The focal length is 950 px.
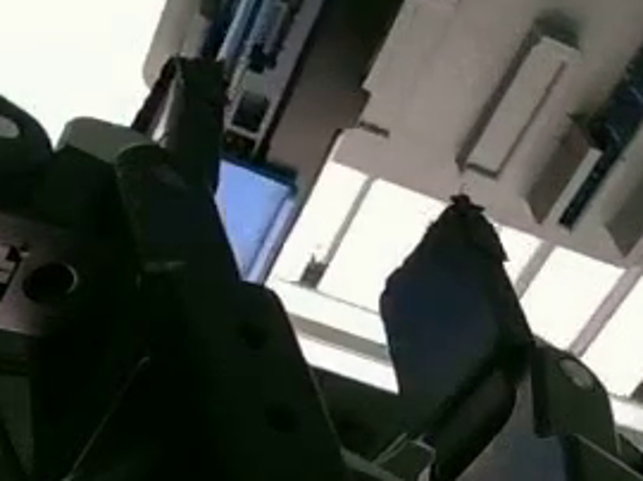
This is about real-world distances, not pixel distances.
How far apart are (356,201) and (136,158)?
257 millimetres

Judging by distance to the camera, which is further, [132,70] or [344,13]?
[132,70]

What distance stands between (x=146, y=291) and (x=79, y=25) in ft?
0.834

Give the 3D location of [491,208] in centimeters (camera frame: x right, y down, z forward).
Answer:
(6.4, -1.2, 36.1)

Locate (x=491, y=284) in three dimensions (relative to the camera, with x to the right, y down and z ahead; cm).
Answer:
(2.4, 0.6, 13.6)

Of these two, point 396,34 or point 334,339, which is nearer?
point 396,34

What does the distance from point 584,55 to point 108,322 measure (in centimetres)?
26.6

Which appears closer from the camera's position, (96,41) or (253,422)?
(253,422)

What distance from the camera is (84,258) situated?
0.102 metres

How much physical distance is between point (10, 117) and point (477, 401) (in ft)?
0.222

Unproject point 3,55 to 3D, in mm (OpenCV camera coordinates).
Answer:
(-113, -66, 330)

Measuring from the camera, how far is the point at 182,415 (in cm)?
8.1

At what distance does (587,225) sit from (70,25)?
0.672 feet

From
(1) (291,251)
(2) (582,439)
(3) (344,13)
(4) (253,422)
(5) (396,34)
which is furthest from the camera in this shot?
(1) (291,251)

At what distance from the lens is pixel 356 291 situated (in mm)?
390

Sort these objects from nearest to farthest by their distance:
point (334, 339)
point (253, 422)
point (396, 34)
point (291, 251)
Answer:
point (253, 422) < point (396, 34) < point (291, 251) < point (334, 339)

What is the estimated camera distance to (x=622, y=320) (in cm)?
40.2

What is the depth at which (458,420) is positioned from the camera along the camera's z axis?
0.411ft

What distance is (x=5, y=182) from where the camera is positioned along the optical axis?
0.316 feet

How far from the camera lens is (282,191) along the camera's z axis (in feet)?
0.599

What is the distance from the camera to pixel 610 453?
111 millimetres

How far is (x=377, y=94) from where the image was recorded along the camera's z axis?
1.065 feet

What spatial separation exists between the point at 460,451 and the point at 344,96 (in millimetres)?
77
